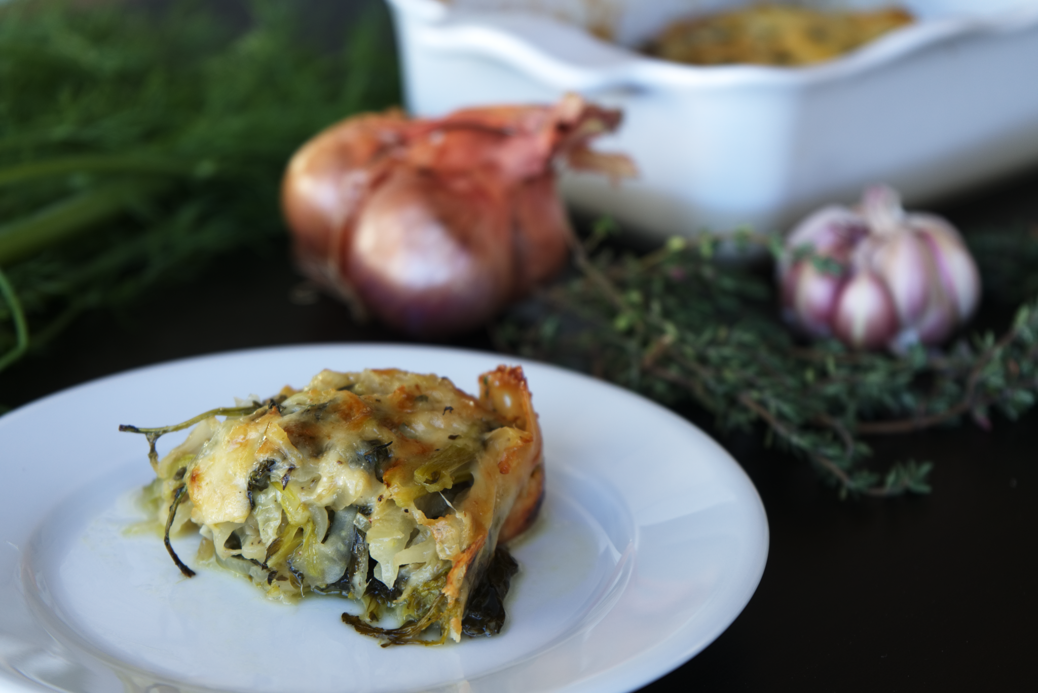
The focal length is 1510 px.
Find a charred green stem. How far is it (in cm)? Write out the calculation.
Location: (188, 423)
Edges: (119, 429), (273, 400)
Size in the image = sqrt((273 - 119)^2 + (429 - 400)^2) = 157 px
Actual size ≈ 3.4 cm
Depth = focal length * actual size / size in the image = 1510 * 3.4 / 157 = 32.7 cm
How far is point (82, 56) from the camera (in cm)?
53.5
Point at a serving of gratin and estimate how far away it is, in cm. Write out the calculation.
Location: (363, 497)
Edges: (148, 487), (538, 506)
Size in the image = sqrt((538 - 148)^2 + (506 - 487)^2) = 390 px
Actual size ≈ 8.3 cm
Depth = focal length * actual size / size in the image = 1510 * 8.3 / 390 = 32.1 cm
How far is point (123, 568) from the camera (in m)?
0.33
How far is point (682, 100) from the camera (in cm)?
46.8
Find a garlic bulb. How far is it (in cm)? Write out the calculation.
Location: (876, 276)
Edges: (779, 265), (978, 284)
Size in the image = sqrt((978 - 779)^2 + (284 - 265)^2) = 200 px
Actual size ≈ 5.9 cm
Depth = focal length * actual size / size in the image = 1510 * 5.9 / 200 = 44.5 cm
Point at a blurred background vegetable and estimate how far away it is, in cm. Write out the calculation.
Location: (441, 209)
Edges: (295, 249), (628, 159)
Size in the image = sqrt((628 - 295)^2 + (249 - 159)^2) = 345 px
Actual size ≈ 10.2 cm
Depth = focal length * actual size / size in the image = 1510 * 10.2 / 345 = 44.6 cm
